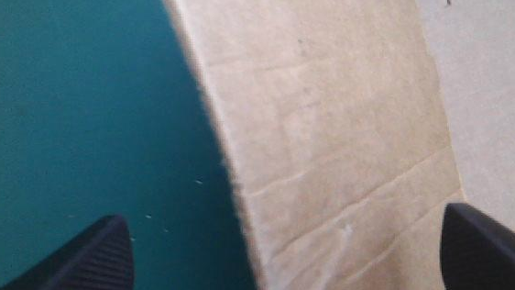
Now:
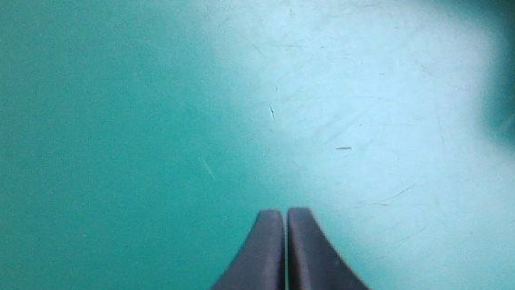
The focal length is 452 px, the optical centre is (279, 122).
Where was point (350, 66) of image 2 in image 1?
out of view
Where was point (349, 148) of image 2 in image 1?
out of view
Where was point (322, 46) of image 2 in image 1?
out of view
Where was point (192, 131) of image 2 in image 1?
out of view
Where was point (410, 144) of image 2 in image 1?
out of view
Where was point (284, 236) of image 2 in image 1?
on the gripper
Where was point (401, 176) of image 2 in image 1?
out of view
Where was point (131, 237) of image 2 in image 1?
out of view
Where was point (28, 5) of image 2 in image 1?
out of view
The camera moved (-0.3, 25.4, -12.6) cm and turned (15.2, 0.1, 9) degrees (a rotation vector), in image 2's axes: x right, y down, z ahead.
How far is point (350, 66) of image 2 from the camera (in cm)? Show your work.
Same point in image 1: out of view, so can't triangulate
Depth by eye ≈ 28.4 cm
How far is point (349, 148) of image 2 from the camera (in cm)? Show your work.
Same point in image 1: out of view, so can't triangulate
Depth by eye ≈ 27.4 cm
